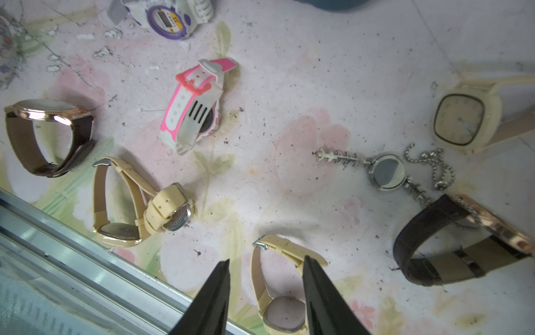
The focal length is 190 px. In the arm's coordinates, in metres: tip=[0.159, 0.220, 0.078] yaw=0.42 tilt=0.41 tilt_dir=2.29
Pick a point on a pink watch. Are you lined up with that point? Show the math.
Pink watch: at (194, 116)
Where the gripper would land: (276, 221)
Gap right in the picture ≈ -0.065 m
Gap up in the picture ≈ 0.083 m
Picture right, in the arm's axes = (cos(yaw), sin(yaw)) = (cos(0.42), sin(0.42)) = (0.913, 0.408)
Picture up, in the arm's axes = (-sin(yaw), cos(yaw)) = (-0.408, 0.913)
Move = gap right * picture right + gap up * picture up = -0.065 * (0.913, 0.408) + 0.083 * (-0.408, 0.913) = (-0.093, 0.049) m
Goal = tip + move = (0.159, 0.220) + (-0.093, 0.049) = (0.066, 0.269) m
Distance to move = sqrt((-0.093)^2 + 0.049^2) = 0.105 m
Lined up (within 0.02 m)? 0.105 >= 0.02, so no
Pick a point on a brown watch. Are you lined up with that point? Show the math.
Brown watch: at (46, 136)
Where the gripper would land: (276, 221)
Gap right in the picture ≈ -0.235 m
Gap up in the picture ≈ 0.070 m
Picture right, in the arm's axes = (cos(yaw), sin(yaw)) = (cos(0.42), sin(0.42)) = (0.913, 0.408)
Picture up, in the arm's axes = (-sin(yaw), cos(yaw)) = (-0.408, 0.913)
Move = gap right * picture right + gap up * picture up = -0.235 * (0.913, 0.408) + 0.070 * (-0.408, 0.913) = (-0.243, -0.032) m
Goal = tip + move = (0.159, 0.220) + (-0.243, -0.032) = (-0.084, 0.188) m
Distance to move = sqrt((-0.243)^2 + (-0.032)^2) = 0.245 m
Lined up (within 0.02 m)? 0.245 >= 0.02, so no
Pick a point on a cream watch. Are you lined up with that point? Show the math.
Cream watch: at (278, 289)
Where the gripper would land: (276, 221)
Gap right in the picture ≈ 0.002 m
Gap up in the picture ≈ -0.061 m
Picture right, in the arm's axes = (cos(yaw), sin(yaw)) = (cos(0.42), sin(0.42)) = (0.913, 0.408)
Picture up, in the arm's axes = (-sin(yaw), cos(yaw)) = (-0.408, 0.913)
Move = gap right * picture right + gap up * picture up = 0.002 * (0.913, 0.408) + (-0.061) * (-0.408, 0.913) = (0.027, -0.055) m
Goal = tip + move = (0.159, 0.220) + (0.027, -0.055) = (0.186, 0.165) m
Distance to move = sqrt(0.027^2 + (-0.055)^2) = 0.061 m
Lined up (within 0.02 m)? 0.061 >= 0.02, so no
